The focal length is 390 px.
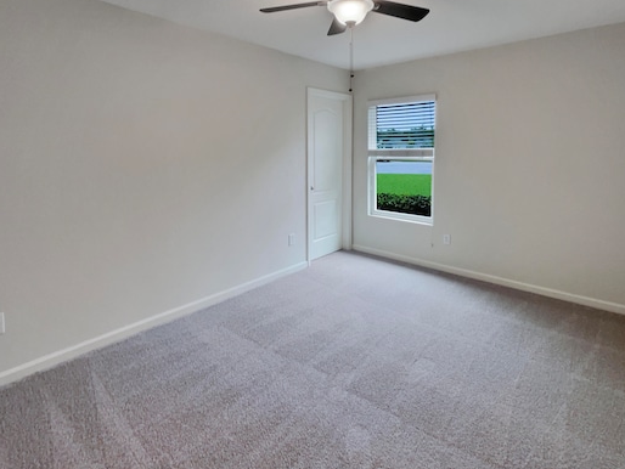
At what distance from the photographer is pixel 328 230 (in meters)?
5.09

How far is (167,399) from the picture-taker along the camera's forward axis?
7.37ft

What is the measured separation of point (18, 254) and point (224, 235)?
1.59m

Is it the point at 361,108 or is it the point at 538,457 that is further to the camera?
the point at 361,108

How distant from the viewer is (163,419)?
2076 millimetres

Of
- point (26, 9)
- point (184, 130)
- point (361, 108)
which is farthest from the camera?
point (361, 108)

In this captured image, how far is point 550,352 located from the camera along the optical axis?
269cm

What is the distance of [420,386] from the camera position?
7.64 feet

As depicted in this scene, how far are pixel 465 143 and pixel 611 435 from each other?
2.93 m

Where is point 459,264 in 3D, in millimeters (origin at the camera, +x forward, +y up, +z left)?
(4339, -335, -1644)

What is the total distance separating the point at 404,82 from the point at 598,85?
6.28ft

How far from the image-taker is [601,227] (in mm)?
3307

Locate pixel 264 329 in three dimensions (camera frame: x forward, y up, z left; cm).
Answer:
(309, -76, 38)

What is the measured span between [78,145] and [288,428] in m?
2.24

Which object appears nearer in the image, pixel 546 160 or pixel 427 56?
pixel 546 160

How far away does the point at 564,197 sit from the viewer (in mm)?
3471

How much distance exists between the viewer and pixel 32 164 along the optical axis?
2.43 metres

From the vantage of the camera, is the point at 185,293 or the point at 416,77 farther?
the point at 416,77

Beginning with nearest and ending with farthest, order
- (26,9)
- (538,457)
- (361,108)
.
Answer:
1. (538,457)
2. (26,9)
3. (361,108)

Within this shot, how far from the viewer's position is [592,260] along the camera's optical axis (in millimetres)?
3395

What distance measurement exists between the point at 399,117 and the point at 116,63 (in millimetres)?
3095

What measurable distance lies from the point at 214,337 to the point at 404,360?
1418mm

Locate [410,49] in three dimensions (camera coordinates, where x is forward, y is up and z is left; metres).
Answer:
(3.85, 1.84, -0.97)
